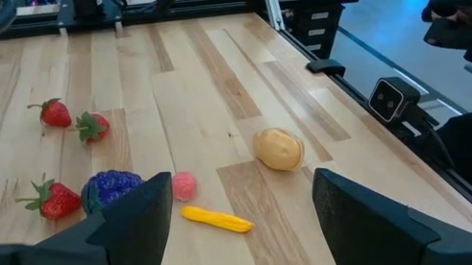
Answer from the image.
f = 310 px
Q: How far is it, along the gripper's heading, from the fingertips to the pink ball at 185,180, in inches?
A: 6.8
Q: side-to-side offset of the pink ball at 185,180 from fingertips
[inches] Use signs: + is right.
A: -1.5
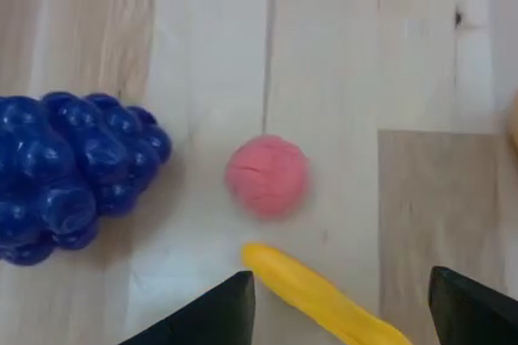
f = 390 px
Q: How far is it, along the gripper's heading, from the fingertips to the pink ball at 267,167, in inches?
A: 0.9
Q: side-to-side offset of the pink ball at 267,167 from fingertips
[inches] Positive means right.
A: -0.9
